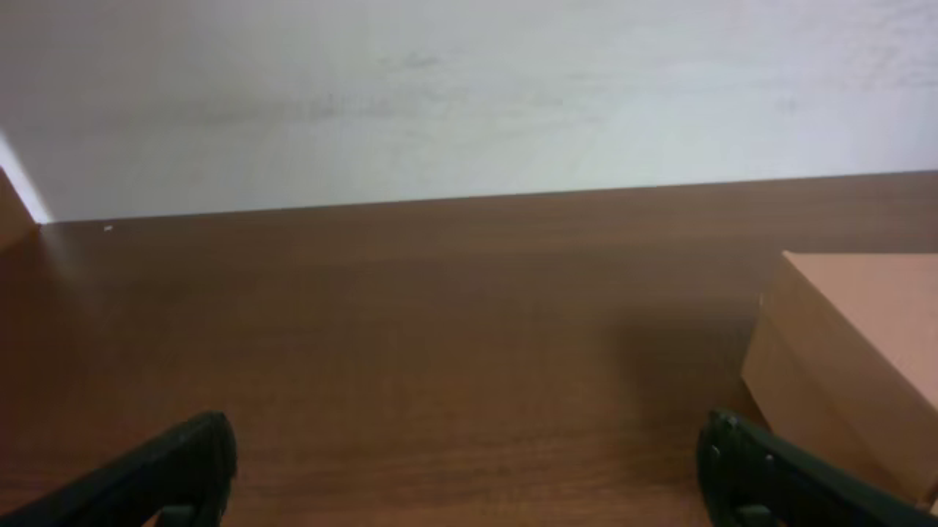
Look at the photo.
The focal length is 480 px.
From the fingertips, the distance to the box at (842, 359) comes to 234 millimeters.
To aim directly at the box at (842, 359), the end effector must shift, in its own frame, down.
